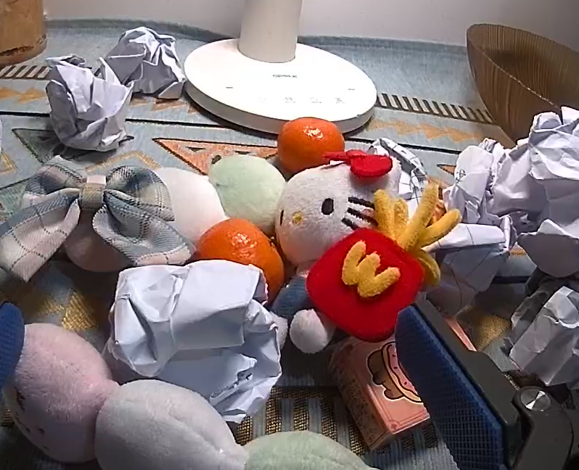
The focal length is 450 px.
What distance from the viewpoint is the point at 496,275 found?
23.7cm

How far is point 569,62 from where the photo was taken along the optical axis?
42.8 cm

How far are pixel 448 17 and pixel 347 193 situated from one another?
36.3cm

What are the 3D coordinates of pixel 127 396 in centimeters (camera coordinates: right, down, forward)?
(-3.7, 4.0, 9.8)

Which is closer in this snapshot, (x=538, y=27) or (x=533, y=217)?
(x=533, y=217)

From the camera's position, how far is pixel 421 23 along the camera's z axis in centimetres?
42.2

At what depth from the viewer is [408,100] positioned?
0.386 meters

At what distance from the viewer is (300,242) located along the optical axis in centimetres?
17.4

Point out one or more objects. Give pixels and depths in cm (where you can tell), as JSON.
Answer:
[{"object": "plaid bow", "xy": [133, 212], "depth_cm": 16.3}, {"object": "white cat plush", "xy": [328, 206], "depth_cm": 16.8}, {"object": "pink-white-green plush string", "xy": [168, 431]}]

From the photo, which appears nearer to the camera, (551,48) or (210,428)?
(210,428)

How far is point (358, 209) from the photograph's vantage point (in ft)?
0.537

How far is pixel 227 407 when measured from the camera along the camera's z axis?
0.411 feet

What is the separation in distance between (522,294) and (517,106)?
14.4 centimetres

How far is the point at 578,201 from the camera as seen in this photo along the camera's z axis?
0.169m

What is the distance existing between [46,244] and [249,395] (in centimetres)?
9.2

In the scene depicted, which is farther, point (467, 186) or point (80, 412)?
point (467, 186)

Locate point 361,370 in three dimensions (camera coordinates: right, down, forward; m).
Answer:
(0.028, 0.050, 0.158)
